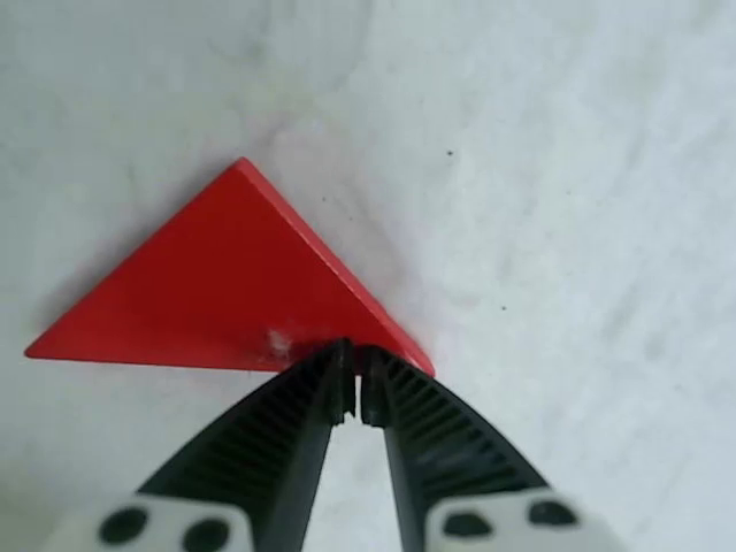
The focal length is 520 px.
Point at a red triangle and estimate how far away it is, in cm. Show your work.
Position in the image: (231, 289)
Opposite edges: (229, 368), (241, 158)
Apparent span = sqrt((241 - 229)^2 + (368 - 158)^2) = 210 px
True span: about 5.1 cm
Depth = focal length * true span / apparent span = 520 * 5.1 / 210 = 12.6 cm
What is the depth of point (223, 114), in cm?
11.3
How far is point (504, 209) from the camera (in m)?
0.122
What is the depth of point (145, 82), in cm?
11.0
